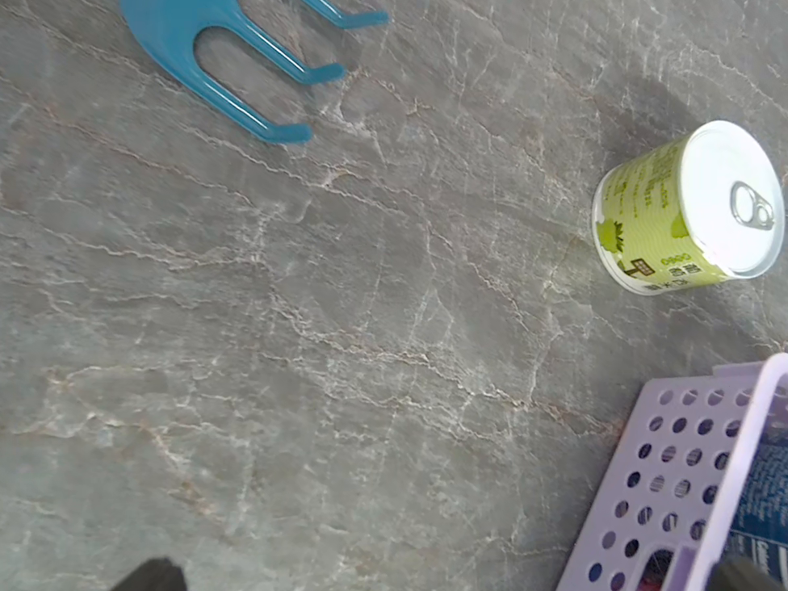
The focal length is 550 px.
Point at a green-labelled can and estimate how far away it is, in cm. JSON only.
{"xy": [689, 207], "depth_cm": 25.7}
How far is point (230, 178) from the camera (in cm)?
22.8
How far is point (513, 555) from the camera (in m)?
0.260
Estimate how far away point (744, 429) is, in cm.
21.9
